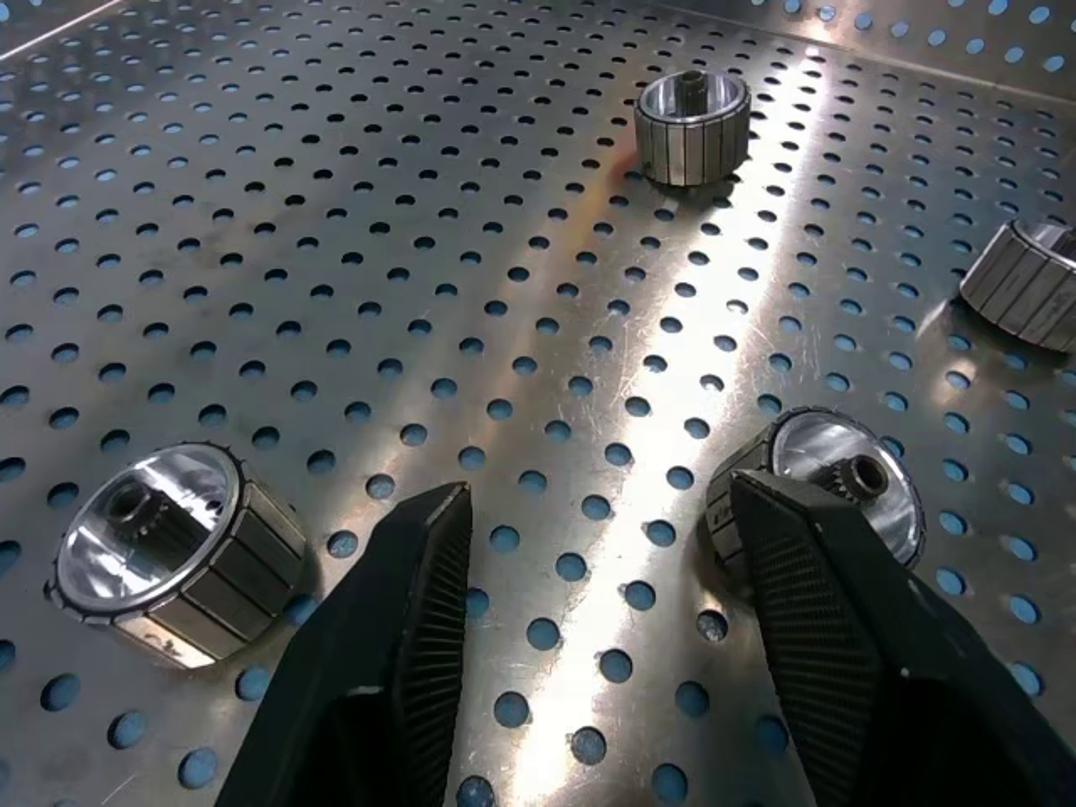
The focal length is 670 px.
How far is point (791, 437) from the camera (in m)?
0.117
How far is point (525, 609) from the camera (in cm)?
12.4
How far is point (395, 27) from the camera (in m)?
0.291
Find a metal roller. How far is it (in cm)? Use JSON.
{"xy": [693, 116], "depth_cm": 20.3}
